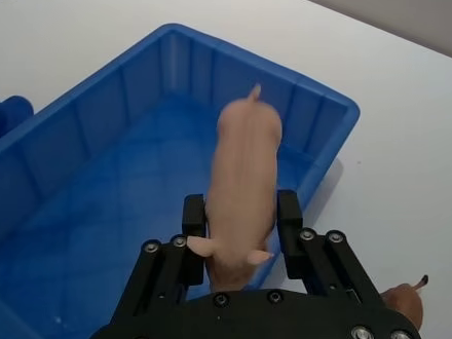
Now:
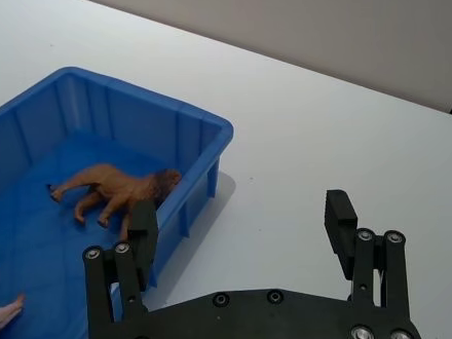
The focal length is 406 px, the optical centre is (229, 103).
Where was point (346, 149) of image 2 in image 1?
out of view
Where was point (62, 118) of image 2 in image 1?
[161, 78]
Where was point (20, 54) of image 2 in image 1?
[107, 2]
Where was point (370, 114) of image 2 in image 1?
out of view
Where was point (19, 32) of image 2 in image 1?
out of view
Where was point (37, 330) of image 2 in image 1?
hidden
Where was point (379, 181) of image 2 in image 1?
out of view
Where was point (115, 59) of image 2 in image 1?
[205, 14]
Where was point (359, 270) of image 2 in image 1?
on the gripper
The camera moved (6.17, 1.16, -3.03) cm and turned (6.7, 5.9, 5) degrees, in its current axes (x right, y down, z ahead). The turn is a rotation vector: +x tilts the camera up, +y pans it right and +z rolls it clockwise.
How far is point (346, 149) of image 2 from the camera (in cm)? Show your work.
Match in image 1: out of view, so can't triangulate
Estimated depth ≈ 42.4 cm
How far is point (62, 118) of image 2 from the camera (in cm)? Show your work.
Match in image 1: (161, 78)
Lens distortion: small
With the camera's turn undone = (161, 78) rotated by (-6.7, -5.9, -5) degrees = (117, 134)
Disparity in x = 117 − 62 = 55 px
Pixels from centre = 117 − 229 = -112 px
Depth = (focal length × move right − pixels from centre × move ahead) / disparity = (406 × 6.17 − (-112) × (-3.03)) / 55 = (2505.02 − 339.36) / 55 = 2165.66 / 55 = 39.4 cm
